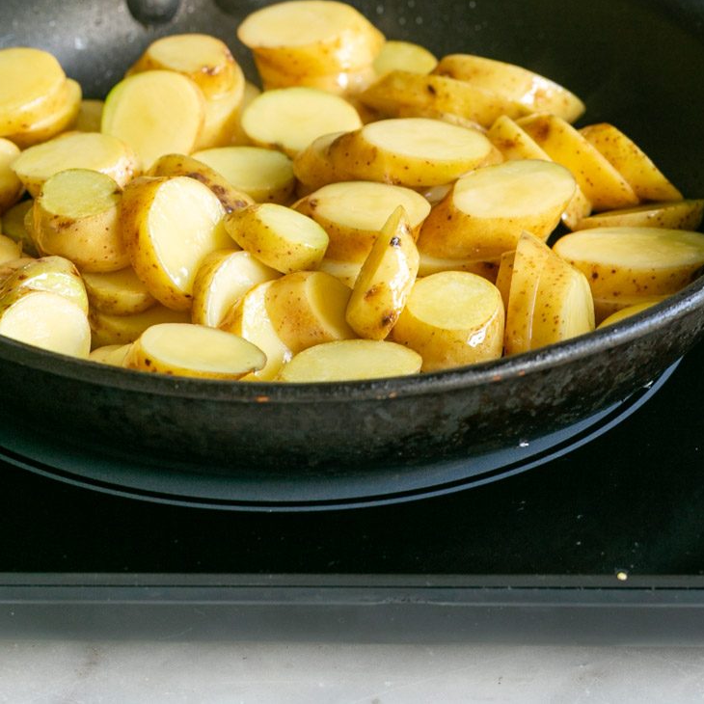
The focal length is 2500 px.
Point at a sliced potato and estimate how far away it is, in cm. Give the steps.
Location: (499, 209)
Endpoints: (421, 241), (572, 177)
Apparent span = √((572 − 421)² + (241 − 177)²) = 164 px
Actual span ≈ 4.4 cm
Depth = focal length × actual span ÷ apparent span = 2500 × 4.4 ÷ 164 = 67.1 cm
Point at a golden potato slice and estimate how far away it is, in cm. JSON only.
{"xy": [636, 260], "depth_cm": 67.2}
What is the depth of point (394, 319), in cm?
63.8
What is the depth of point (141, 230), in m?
0.658
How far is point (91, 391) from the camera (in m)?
0.598
